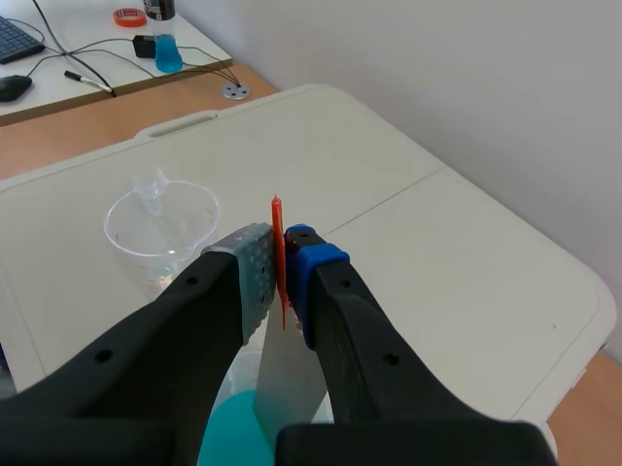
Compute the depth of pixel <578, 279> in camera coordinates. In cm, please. Roughly 45.2 cm
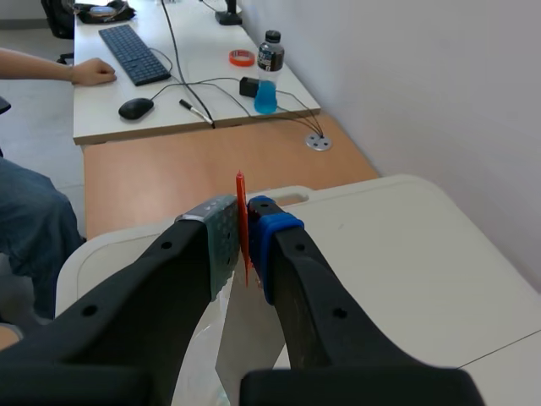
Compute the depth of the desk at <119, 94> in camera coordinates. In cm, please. Roughly 94.6 cm
